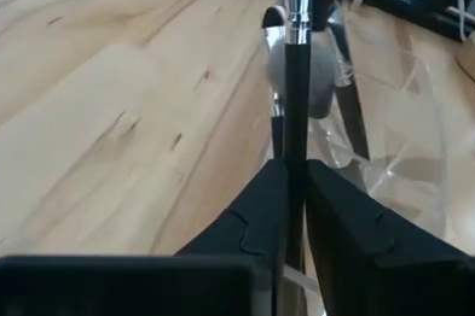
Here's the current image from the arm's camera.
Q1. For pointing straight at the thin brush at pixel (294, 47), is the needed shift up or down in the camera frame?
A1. up

